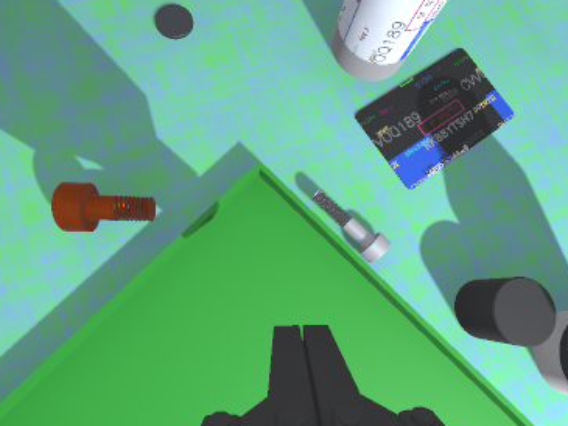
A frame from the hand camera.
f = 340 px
- I need the actual distance from the cylinder located at (506, 311) to the bolt located at (355, 229), not the on-screen one.
- approx. 76 millimetres
- Camera distance of the tray located at (215, 356)?
- approx. 154 millimetres
- Is the card located at (434, 117) nearer the camera than the cylinder located at (506, 311), or is it the reverse?
- the cylinder
- What's the camera depth reading for the coin located at (173, 20)?
- approx. 194 millimetres
- need distance point (73, 45) to the card located at (434, 117)
- approx. 204 millimetres
- Work out how much farther point (75, 30) lies from the camera than point (66, 271) does.
- approx. 31 millimetres
